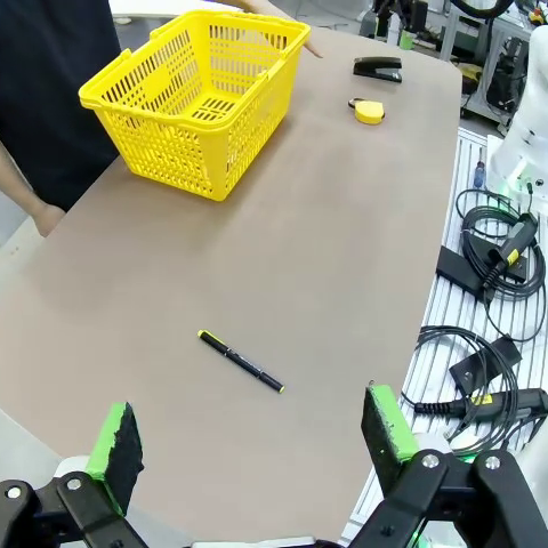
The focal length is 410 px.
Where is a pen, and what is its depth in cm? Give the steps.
Pixel: (242, 361)
Endpoints: (199, 331), (282, 391)
Apparent size = √((282 - 199)² + (391 - 331)²) = 102 px
Real size ≈ 13.3 cm
Depth = focal length × real size / apparent size = 410 × 13.3 / 102 = 53.5 cm
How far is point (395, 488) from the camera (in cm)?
8.1
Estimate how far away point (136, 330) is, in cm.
55.7
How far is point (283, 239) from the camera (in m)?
0.62
